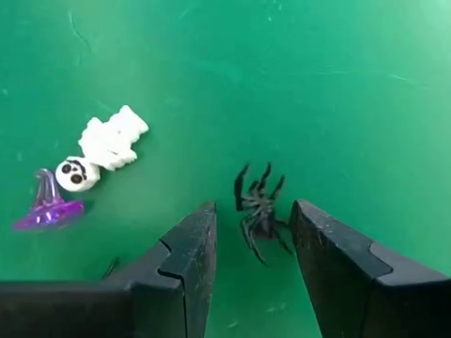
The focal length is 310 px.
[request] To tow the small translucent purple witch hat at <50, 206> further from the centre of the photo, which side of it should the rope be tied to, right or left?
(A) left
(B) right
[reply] (A)
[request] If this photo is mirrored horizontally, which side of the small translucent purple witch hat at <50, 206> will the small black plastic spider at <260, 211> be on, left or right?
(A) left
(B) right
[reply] (A)
